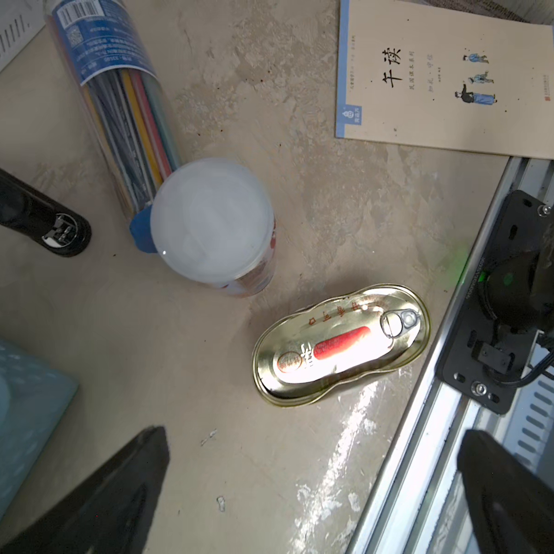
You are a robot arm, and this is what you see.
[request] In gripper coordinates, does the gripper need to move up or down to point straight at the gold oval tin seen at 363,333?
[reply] Down.
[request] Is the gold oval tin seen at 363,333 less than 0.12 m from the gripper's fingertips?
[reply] No.
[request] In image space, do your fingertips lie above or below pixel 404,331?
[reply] Below.
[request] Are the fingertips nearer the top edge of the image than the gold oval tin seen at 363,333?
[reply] No.
